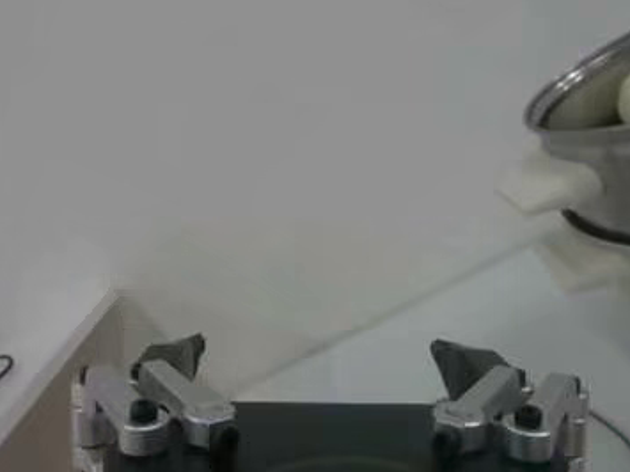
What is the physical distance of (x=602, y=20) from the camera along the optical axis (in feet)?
2.137

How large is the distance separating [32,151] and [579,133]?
24.63 inches

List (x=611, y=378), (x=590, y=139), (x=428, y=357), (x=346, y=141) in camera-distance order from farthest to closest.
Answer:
(x=346, y=141), (x=428, y=357), (x=611, y=378), (x=590, y=139)

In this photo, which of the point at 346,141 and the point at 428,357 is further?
the point at 346,141

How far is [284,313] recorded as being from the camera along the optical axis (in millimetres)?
759

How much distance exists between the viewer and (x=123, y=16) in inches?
26.01

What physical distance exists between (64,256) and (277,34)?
390 millimetres

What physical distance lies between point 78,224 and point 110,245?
1.90 inches

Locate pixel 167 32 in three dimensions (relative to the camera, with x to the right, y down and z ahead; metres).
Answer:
(-0.173, -0.237, 0.665)

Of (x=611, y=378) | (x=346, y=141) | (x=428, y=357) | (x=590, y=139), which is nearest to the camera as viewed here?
(x=590, y=139)

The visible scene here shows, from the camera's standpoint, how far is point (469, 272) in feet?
2.421

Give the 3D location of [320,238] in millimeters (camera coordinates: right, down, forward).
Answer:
(6, 3, 731)

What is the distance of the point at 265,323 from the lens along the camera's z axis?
2.506 feet

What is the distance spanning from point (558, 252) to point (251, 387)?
1.553 ft

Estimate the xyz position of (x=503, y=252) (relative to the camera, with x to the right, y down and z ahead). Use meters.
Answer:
(0.231, 0.020, 0.730)

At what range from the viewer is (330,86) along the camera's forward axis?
0.679 metres

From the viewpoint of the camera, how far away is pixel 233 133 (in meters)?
0.697

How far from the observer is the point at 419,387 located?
1.946 ft

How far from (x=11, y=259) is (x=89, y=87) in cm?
25.1

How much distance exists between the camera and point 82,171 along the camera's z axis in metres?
0.713

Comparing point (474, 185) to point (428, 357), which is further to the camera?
point (474, 185)

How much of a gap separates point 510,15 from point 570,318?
0.339m

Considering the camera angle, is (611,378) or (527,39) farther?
(527,39)
